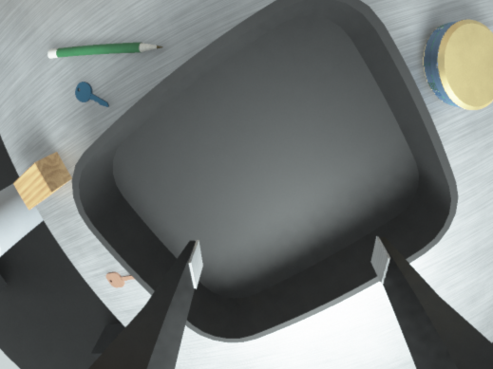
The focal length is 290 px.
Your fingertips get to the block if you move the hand 24.0 cm to the left, 0.0 cm up and 9.2 cm forward.
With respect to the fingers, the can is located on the right.
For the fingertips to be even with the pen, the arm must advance 12.7 cm.
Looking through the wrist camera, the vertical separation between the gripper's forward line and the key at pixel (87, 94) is 7.6 cm up.
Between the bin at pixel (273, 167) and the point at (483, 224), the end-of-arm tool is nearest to the bin.
